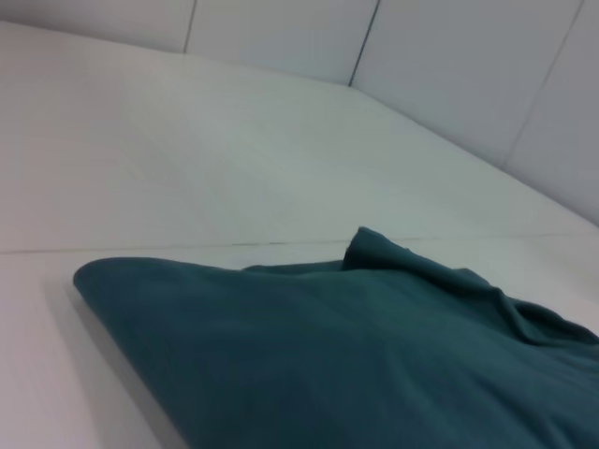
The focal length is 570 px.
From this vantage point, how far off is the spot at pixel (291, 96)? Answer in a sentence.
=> From the lens, the spot at pixel (291, 96) is about 92.9cm away.
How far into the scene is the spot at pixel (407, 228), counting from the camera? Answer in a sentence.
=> Seen from the camera, the spot at pixel (407, 228) lies at a depth of 56.2cm.
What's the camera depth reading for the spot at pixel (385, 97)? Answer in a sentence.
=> The spot at pixel (385, 97) lies at roughly 112.4cm from the camera.
